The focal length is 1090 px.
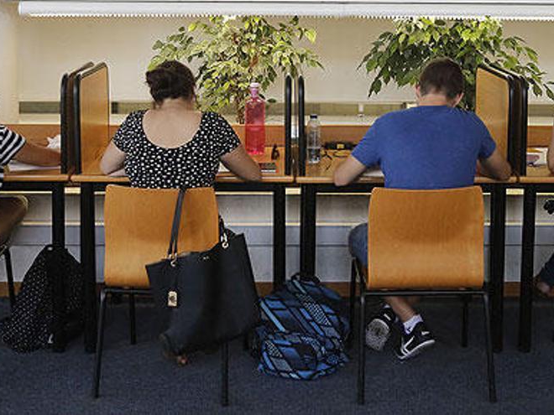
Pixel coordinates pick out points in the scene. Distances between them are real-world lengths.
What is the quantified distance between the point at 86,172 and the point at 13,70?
1.25 metres

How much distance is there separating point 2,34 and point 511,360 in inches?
96.8

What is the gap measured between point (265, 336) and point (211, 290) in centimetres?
57

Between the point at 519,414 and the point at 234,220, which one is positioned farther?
the point at 234,220

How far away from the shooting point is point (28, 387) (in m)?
3.34

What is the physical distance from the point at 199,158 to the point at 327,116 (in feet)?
13.2

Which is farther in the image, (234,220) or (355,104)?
(355,104)

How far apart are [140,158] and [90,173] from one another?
0.32m

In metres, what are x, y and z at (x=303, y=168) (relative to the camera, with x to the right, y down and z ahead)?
(0.09, -0.13, 3.57)

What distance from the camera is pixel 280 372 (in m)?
3.42

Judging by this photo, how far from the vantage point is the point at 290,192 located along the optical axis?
14.6 feet

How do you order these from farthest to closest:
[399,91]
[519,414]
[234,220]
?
[399,91] → [234,220] → [519,414]

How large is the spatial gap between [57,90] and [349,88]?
6.41ft

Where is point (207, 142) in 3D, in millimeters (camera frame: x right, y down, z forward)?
(-212, -201, 3343)

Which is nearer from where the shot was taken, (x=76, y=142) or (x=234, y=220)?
(x=76, y=142)

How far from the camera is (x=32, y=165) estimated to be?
3693mm

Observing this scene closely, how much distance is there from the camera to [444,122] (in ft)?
10.9

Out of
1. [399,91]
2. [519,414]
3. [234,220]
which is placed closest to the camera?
[519,414]

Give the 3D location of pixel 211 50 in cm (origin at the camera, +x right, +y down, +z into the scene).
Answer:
(-30, -72, 501)

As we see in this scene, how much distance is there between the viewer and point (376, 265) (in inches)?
125

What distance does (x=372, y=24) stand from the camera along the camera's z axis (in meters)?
7.33

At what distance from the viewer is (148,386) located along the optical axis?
11.0ft

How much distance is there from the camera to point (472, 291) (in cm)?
322
